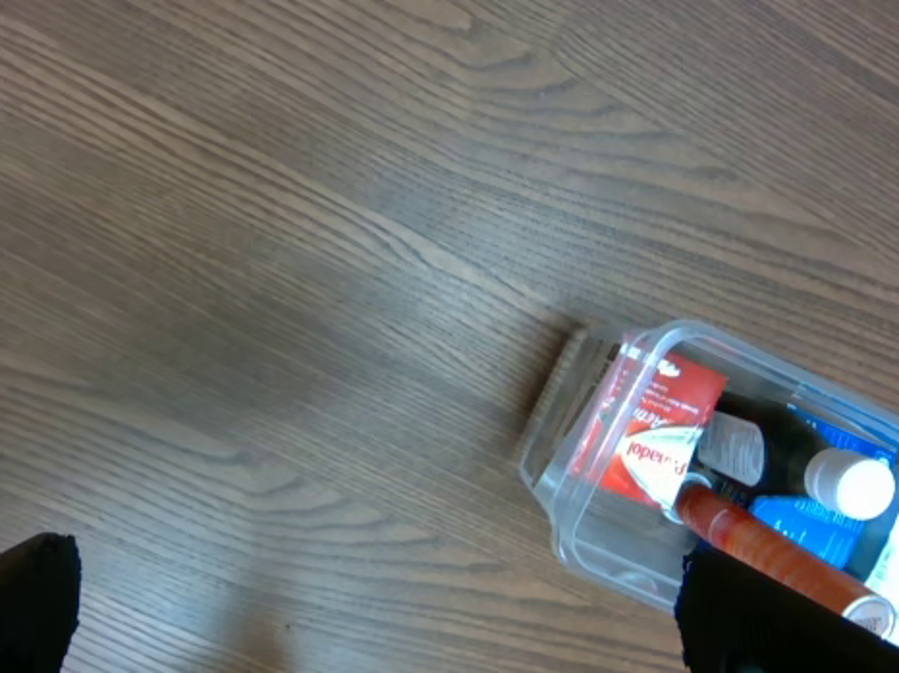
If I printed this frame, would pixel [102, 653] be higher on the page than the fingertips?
no
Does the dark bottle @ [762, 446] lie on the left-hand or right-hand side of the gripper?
right
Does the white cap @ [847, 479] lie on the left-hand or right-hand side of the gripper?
right
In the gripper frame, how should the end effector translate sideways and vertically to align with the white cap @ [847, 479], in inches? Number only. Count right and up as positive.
[8.6, -4.3]
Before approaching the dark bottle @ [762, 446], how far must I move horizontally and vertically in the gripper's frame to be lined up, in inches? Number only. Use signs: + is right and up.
[8.1, -4.8]
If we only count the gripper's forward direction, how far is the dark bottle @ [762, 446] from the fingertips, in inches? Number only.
8.1
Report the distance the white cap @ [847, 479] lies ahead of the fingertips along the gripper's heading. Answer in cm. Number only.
16.2
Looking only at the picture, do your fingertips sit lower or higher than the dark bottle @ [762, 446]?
lower
